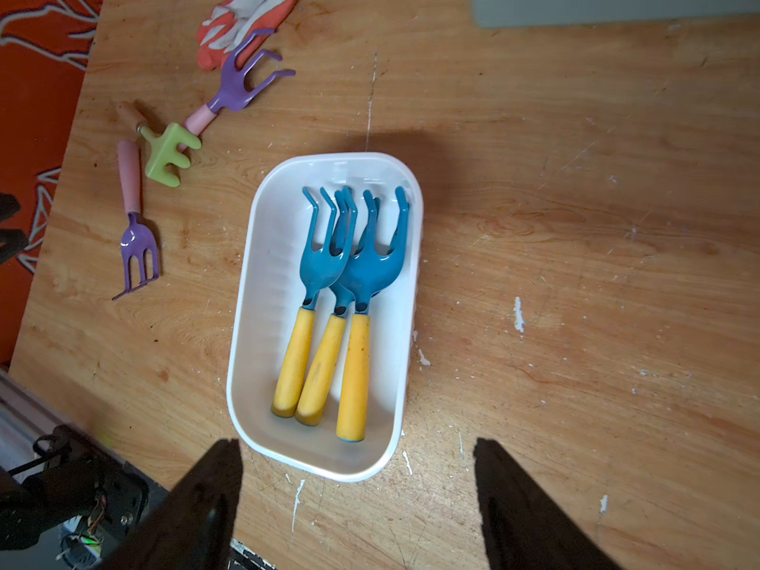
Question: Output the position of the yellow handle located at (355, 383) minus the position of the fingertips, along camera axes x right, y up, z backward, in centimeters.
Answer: (-0.7, -3.5, -18.4)

